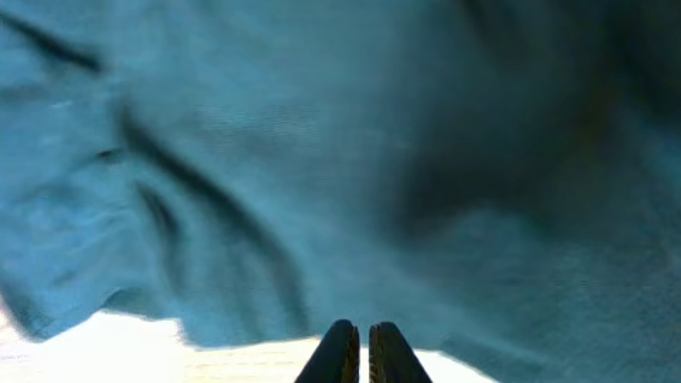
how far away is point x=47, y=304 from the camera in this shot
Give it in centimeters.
25.7 centimeters

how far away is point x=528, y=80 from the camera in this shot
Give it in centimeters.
11.7 centimeters

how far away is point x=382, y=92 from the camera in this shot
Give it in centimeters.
13.3 centimeters

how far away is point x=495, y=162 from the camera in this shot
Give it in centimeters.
12.8 centimeters

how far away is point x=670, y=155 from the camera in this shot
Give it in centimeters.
10.8 centimeters

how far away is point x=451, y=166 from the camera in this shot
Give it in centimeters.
13.3 centimeters

